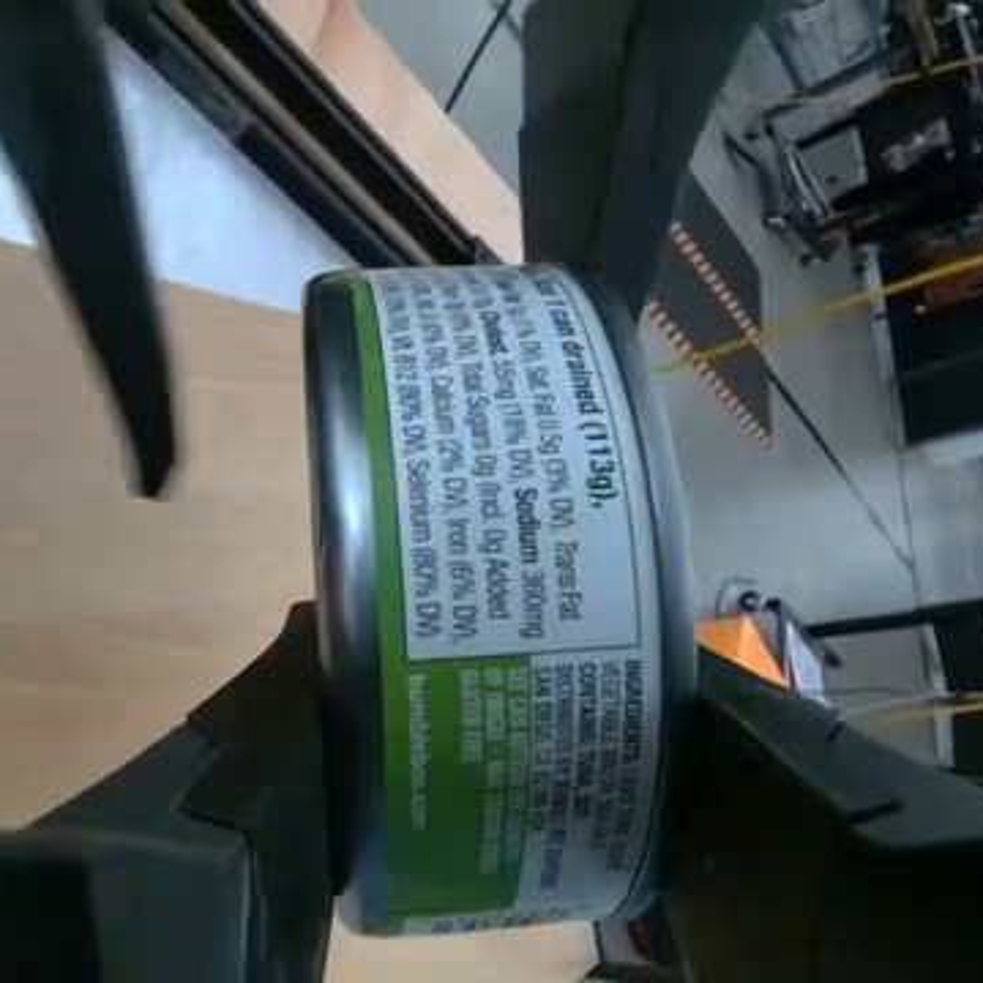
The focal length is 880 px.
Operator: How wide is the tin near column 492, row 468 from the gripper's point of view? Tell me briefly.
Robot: 3.5 cm or so.
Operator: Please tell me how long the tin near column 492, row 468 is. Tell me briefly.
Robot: Probably 7.1 cm.
